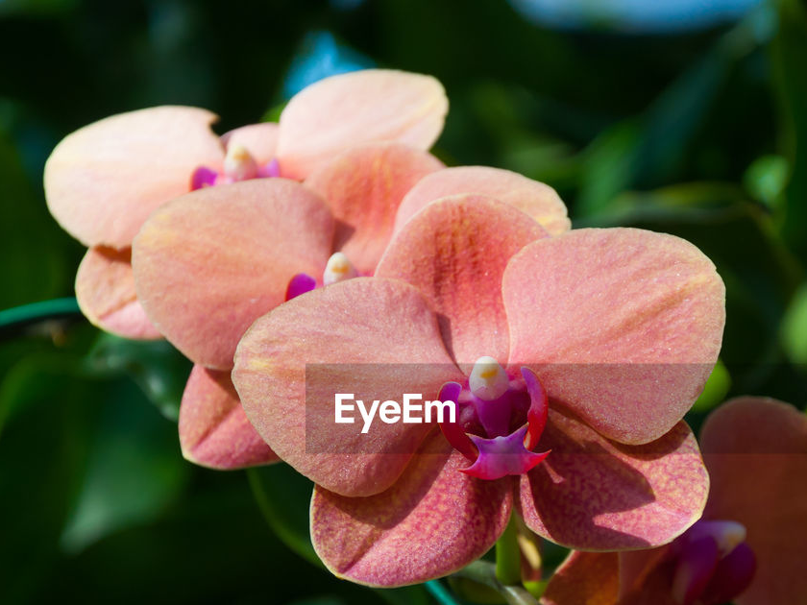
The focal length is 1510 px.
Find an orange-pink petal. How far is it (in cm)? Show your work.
Location: (343, 361)
Edges: (298, 470), (394, 280)
Size in pixels = sqrt((394 - 298)^2 + (470 - 280)^2) = 213 px
Physical size ≈ 3.2 cm
Depth = focal length * physical size / size in pixels = 1510 * 3.2 / 213 = 22.7 cm
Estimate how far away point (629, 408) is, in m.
0.233
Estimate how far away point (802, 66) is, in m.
0.456
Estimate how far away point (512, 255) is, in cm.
24.3
